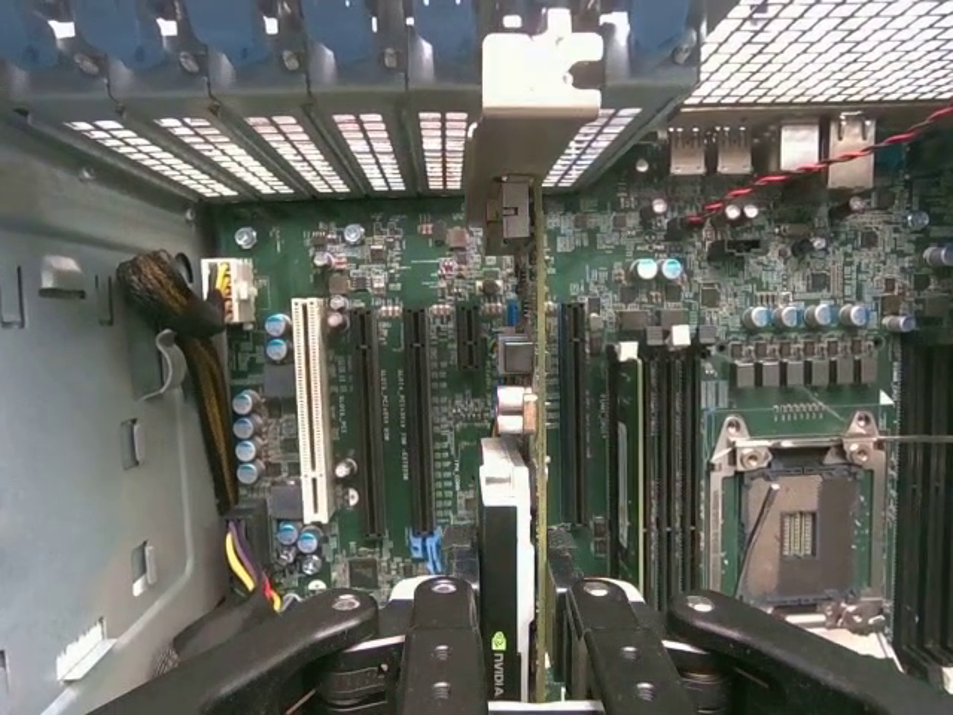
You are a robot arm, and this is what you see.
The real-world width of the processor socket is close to eight centimetres.
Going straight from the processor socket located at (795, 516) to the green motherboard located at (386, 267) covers twenty centimetres.
